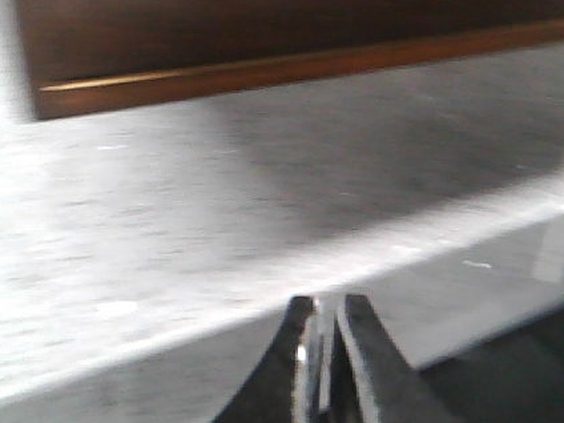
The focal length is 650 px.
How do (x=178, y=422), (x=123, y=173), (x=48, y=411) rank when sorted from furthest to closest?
(x=123, y=173) → (x=178, y=422) → (x=48, y=411)

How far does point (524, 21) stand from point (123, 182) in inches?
9.46

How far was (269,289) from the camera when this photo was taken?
19.8 cm

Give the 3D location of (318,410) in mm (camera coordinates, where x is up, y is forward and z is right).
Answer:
(-25, 84, 5)

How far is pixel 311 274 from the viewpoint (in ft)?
0.667

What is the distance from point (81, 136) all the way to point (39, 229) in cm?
5.3

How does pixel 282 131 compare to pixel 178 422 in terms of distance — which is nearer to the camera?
pixel 178 422

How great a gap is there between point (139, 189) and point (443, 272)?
0.358 ft

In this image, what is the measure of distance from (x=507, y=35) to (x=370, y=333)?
0.971ft

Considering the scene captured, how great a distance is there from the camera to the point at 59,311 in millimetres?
188

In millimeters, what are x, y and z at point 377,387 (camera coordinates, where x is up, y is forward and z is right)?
(-22, 84, 12)

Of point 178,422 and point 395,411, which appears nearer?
point 395,411

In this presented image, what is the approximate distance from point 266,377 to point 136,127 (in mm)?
191

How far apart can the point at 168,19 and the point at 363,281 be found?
12.8 centimetres

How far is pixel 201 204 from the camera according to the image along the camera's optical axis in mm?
226

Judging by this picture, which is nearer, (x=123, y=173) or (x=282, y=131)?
(x=123, y=173)

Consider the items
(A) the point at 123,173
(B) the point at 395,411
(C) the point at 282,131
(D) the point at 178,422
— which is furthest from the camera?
(C) the point at 282,131

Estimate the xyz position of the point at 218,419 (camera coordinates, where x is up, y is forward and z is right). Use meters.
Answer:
(-0.023, 0.078, -0.007)

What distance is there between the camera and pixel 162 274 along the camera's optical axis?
200 mm

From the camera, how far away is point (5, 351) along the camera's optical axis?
17.7 centimetres

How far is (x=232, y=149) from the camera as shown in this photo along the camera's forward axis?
25.3cm

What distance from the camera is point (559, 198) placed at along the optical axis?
25.0cm

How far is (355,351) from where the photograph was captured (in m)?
0.093
